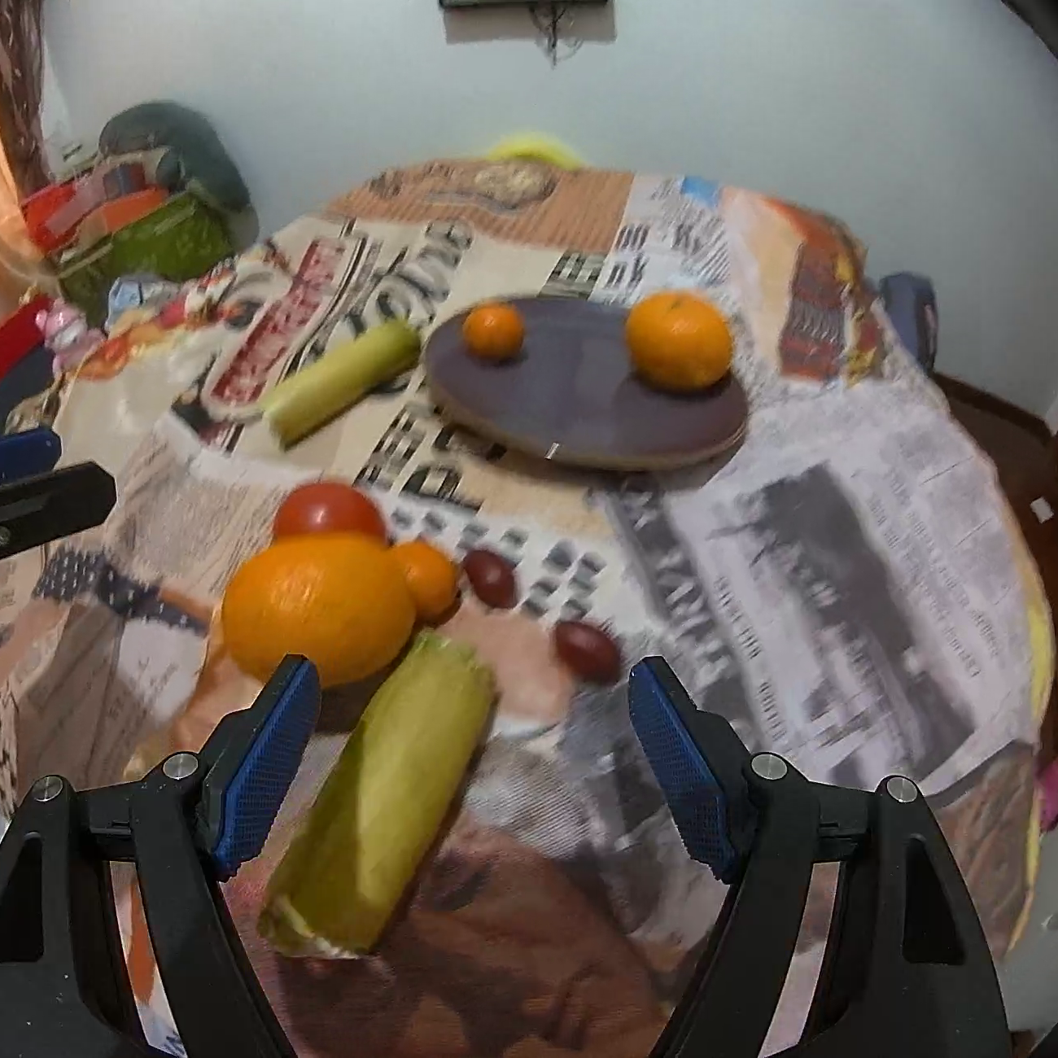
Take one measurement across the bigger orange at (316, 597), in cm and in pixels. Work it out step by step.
Physical span ≈ 4.5 cm
Edges: (311, 536), (324, 686)
Span in the image = sqrt((324 - 311)^2 + (686 - 536)^2) = 151 px
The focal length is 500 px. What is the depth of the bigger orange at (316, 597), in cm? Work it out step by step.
Distance = focal length * physical span / span in the image = 500 * 4.5 / 151 = 14.9 cm
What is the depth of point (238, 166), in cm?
112.2
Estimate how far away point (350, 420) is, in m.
0.283
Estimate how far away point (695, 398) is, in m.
0.269
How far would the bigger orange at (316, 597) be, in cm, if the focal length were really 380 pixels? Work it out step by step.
Distance = focal length * physical span / span in the image = 380 * 4.5 / 151 = 11.3 cm
